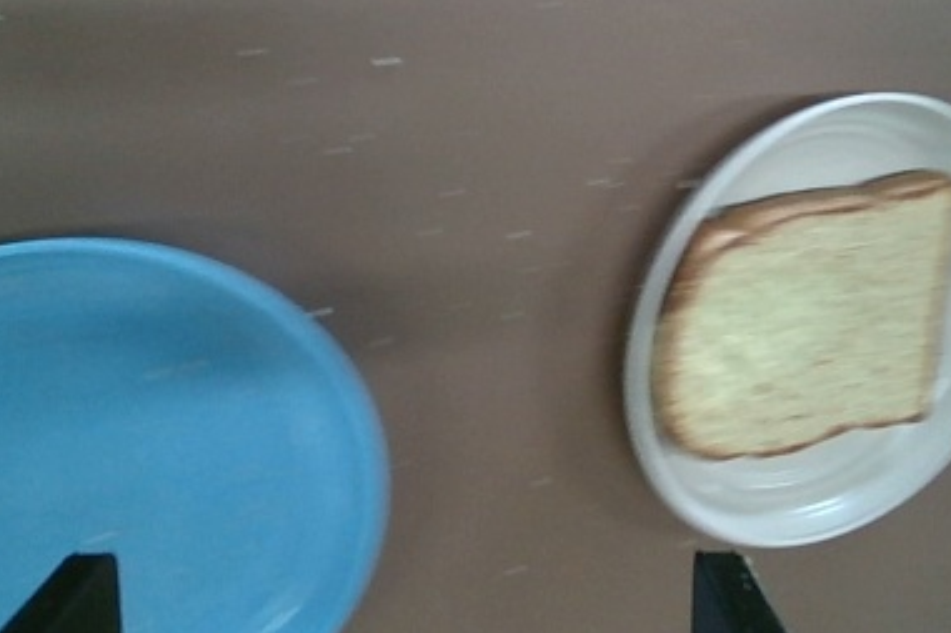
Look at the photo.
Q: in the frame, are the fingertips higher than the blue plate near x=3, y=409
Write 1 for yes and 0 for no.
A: 0.
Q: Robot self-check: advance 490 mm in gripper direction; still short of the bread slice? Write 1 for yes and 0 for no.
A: 0
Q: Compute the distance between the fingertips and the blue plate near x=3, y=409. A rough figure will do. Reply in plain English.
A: 194 mm away.
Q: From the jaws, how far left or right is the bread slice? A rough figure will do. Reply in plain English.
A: 144 mm to the right, roughly.
